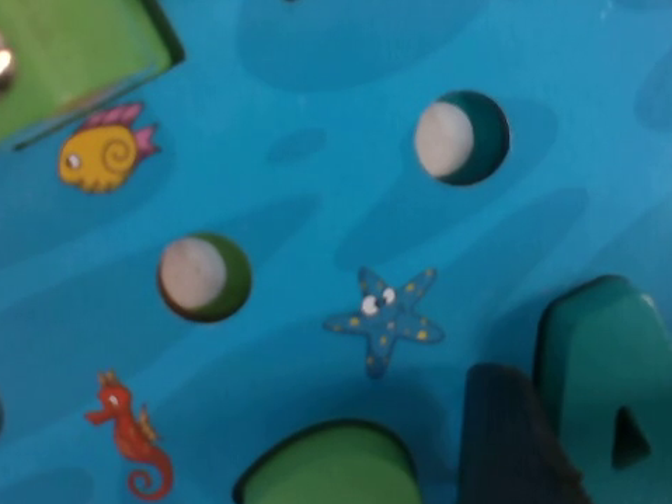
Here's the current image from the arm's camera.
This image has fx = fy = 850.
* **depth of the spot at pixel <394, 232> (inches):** 4.3
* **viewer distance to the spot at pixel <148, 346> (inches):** 4.3
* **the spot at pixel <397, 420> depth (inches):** 4.5
